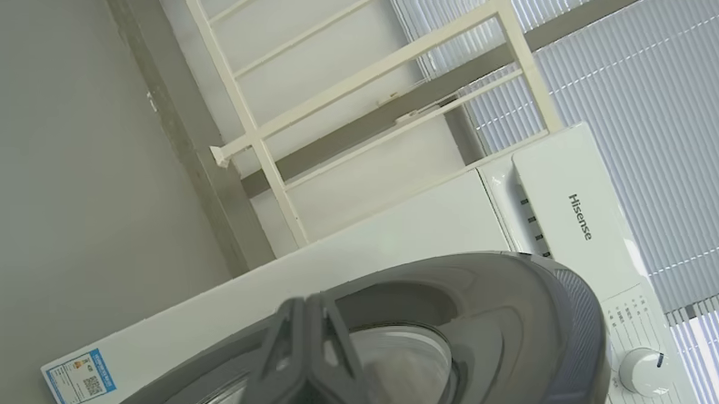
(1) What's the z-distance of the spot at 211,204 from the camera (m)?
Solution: 1.257
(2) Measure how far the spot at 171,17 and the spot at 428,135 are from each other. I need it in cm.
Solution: 82.4
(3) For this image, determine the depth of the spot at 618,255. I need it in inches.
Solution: 18.9
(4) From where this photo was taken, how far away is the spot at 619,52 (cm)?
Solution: 123.7
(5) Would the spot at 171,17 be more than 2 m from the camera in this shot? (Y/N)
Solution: N.
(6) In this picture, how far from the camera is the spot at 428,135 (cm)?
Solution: 129.2
